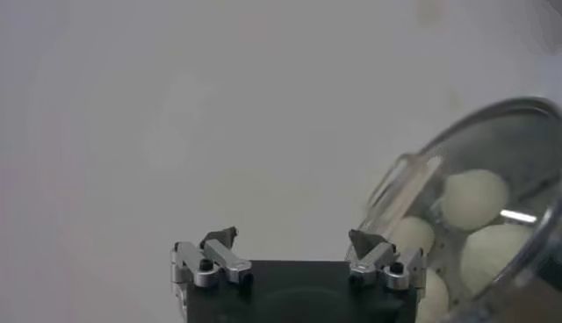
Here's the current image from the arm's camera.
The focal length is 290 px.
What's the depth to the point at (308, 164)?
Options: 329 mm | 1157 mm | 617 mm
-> 617 mm
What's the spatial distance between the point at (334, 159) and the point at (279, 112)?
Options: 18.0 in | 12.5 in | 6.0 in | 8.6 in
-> 6.0 in
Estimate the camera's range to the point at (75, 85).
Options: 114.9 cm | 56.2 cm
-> 56.2 cm
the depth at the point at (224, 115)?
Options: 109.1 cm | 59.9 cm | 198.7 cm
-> 59.9 cm
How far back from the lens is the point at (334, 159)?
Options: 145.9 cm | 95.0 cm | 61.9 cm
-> 61.9 cm
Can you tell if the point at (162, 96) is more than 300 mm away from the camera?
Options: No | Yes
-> Yes
